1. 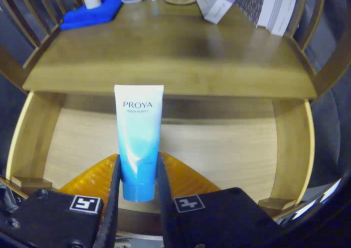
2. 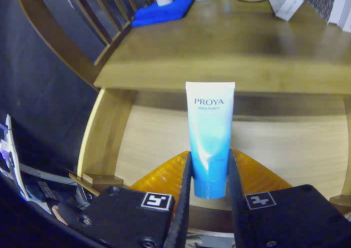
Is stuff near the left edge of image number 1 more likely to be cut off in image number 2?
no
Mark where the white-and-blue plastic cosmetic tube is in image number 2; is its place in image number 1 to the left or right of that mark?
left
